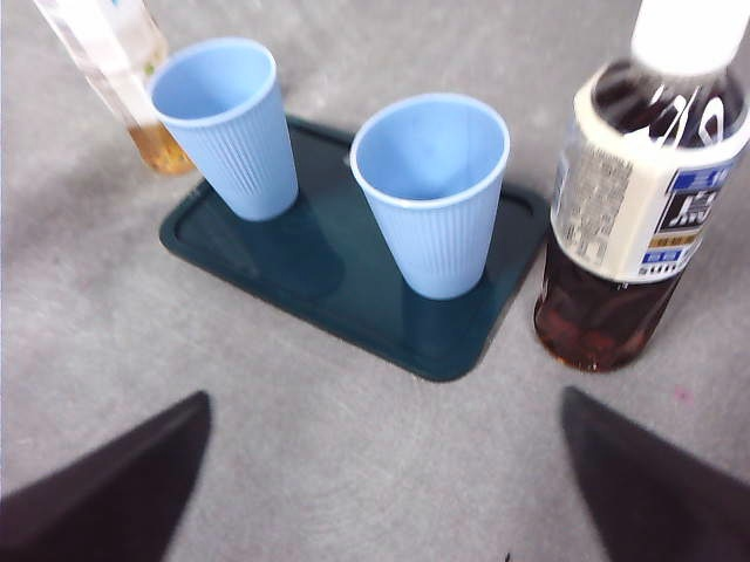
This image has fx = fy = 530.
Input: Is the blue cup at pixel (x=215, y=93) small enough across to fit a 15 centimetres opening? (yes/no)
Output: yes
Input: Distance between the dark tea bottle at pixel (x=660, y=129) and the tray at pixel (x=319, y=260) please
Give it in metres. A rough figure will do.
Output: 0.24 metres
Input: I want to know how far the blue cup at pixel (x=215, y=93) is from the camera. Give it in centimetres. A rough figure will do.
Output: 37 centimetres
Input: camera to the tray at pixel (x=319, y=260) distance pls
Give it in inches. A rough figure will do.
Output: 15 inches
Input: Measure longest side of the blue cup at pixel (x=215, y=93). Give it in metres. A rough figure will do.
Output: 0.12 metres
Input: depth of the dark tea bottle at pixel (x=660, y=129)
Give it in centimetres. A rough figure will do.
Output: 17 centimetres
